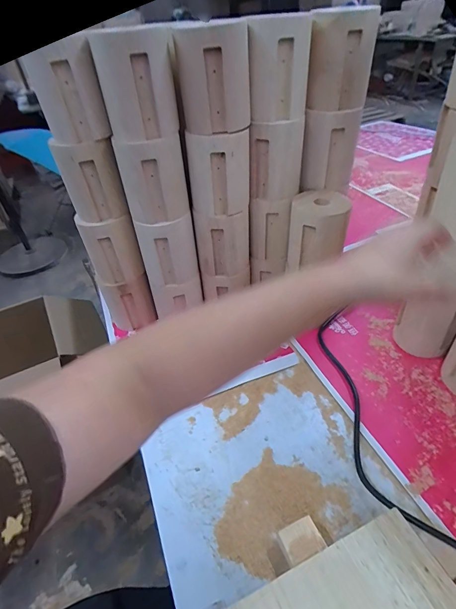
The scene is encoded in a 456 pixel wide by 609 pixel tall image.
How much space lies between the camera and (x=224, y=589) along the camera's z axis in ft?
1.060

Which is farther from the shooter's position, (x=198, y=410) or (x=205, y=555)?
(x=198, y=410)

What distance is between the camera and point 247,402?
474 mm

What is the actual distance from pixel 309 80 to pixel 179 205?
0.228m

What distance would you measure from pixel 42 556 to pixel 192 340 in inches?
41.97

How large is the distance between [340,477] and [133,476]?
87.6 cm

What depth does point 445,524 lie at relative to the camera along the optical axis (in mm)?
350

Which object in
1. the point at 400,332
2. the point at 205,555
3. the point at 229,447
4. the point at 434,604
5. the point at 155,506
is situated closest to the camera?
the point at 434,604

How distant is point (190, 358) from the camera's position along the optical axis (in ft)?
0.880

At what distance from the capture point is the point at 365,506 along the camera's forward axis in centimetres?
36.7

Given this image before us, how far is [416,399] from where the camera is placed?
460mm

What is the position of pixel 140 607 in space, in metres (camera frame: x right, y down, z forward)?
(-0.106, 0.368, 0.424)

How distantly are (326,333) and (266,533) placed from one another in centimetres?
30.1

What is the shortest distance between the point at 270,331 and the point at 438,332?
31.6 cm

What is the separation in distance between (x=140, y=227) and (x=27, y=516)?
0.347 m

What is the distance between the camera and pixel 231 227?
48.9cm

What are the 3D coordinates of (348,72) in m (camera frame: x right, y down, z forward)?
(0.149, -0.286, 0.431)

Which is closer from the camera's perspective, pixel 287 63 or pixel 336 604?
pixel 336 604

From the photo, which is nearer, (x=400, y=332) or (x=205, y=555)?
(x=205, y=555)

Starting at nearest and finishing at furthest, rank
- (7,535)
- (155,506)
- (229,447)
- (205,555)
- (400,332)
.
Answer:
(7,535) → (205,555) → (155,506) → (229,447) → (400,332)

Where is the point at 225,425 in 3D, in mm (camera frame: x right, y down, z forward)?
(-4, 156, 449)

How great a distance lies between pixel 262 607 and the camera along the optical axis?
28.7 cm

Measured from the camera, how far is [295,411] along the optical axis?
45.8cm
